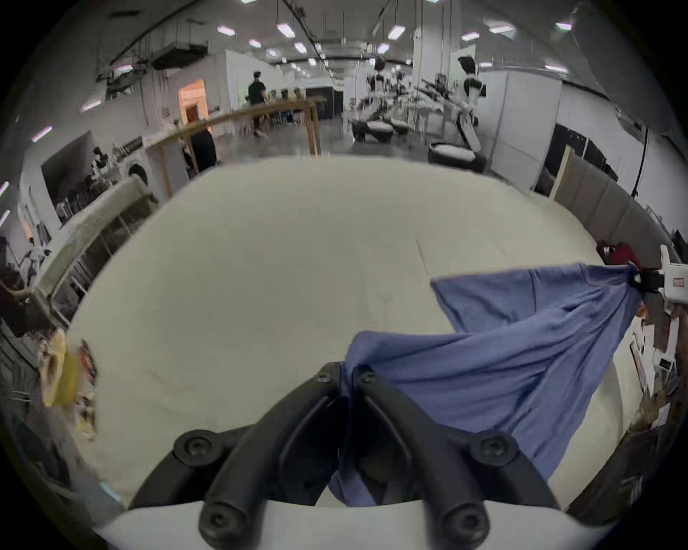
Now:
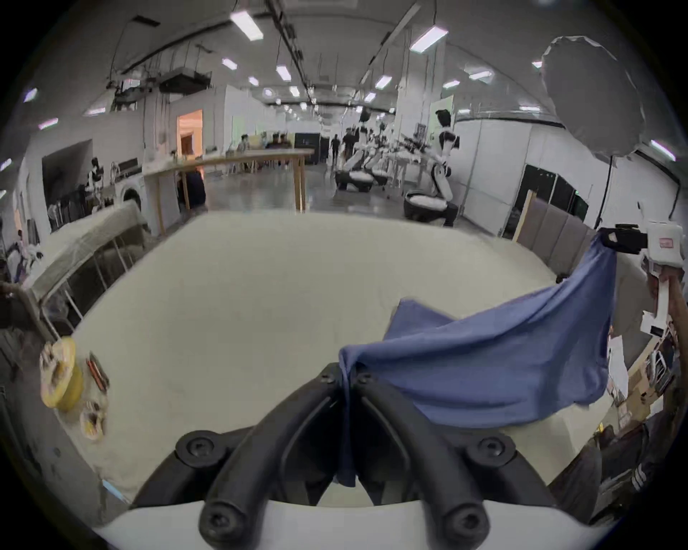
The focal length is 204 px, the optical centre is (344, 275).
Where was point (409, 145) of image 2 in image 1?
[430, 92]
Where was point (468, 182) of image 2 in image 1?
[495, 135]
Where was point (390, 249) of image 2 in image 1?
[420, 192]
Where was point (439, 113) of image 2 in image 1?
[461, 59]
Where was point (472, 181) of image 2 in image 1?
[500, 135]
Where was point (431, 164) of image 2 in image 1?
[456, 113]
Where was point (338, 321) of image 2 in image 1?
[360, 277]
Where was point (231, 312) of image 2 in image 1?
[224, 271]
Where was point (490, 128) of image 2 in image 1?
[517, 80]
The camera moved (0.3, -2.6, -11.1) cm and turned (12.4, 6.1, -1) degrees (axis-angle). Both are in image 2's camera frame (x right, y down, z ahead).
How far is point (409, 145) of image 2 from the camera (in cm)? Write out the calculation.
Match in image 1: (430, 92)
Lens distortion: too large to triangulate
Depth by eye: about 221.5 cm
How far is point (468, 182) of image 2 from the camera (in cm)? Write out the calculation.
Match in image 1: (495, 135)
Lens distortion: too large to triangulate
Depth by eye: about 280.1 cm
